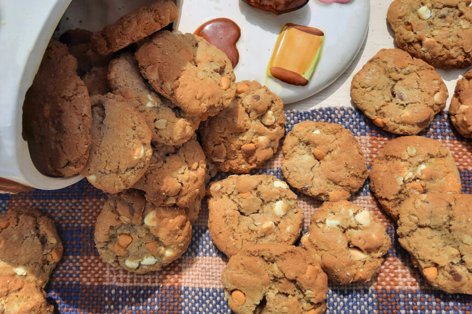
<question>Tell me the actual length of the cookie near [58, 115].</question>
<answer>0.08 meters or so.</answer>
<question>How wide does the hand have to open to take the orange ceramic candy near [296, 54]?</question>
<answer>roughly 0.03 meters</answer>
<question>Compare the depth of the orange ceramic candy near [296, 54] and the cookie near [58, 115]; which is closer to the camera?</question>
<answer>The closer one is the cookie.</answer>
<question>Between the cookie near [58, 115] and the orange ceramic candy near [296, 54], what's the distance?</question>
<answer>Best guess: 0.19 meters.</answer>
